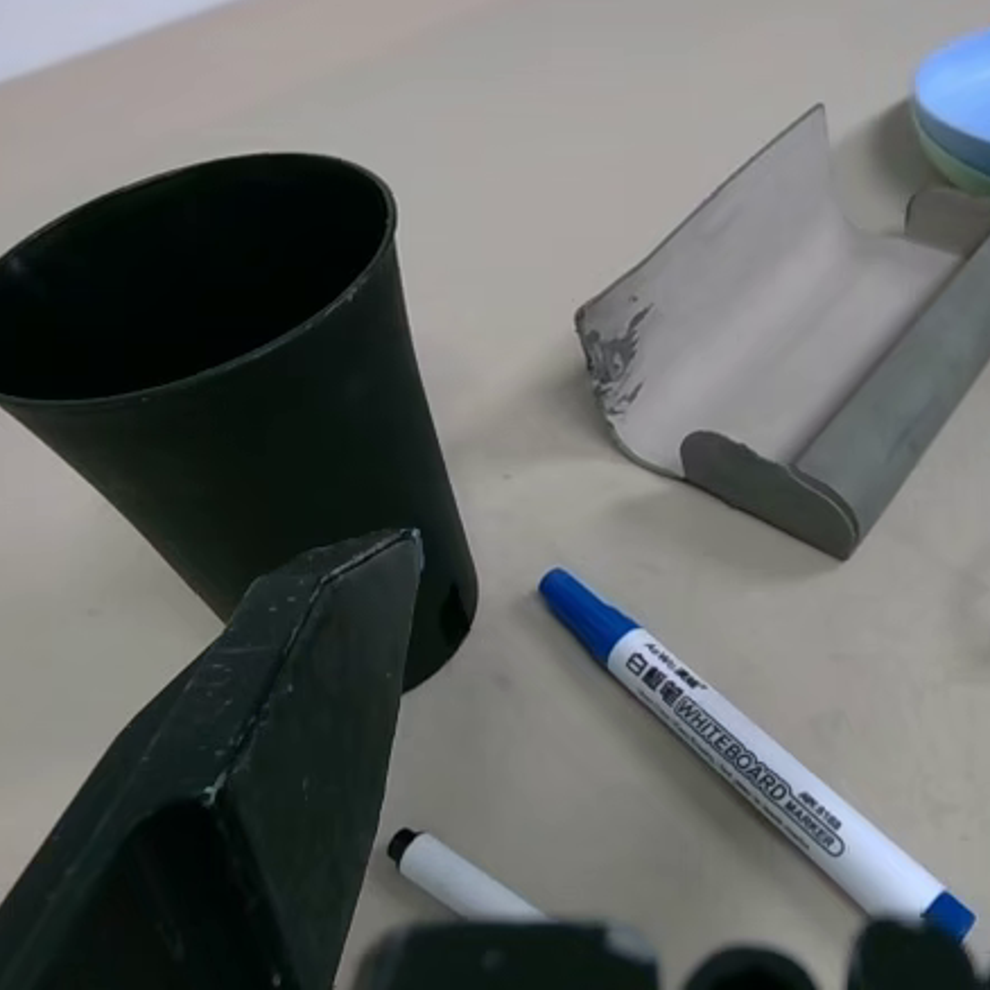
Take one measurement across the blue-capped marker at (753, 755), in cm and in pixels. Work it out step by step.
Actual span ≈ 1.3 cm
Edge pixels: (731, 783), (770, 737)
Span in pixels = sqrt((770 - 731)^2 + (783 - 737)^2) = 60 px
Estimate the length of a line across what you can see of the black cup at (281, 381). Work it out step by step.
Actual span ≈ 10.9 cm
Edge pixels: (86, 203), (469, 552)
Span in pixels = sqrt((469 - 86)^2 + (552 - 203)^2) = 518 px
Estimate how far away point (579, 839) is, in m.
0.185
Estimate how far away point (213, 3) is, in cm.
61.8
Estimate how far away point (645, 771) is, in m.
0.195
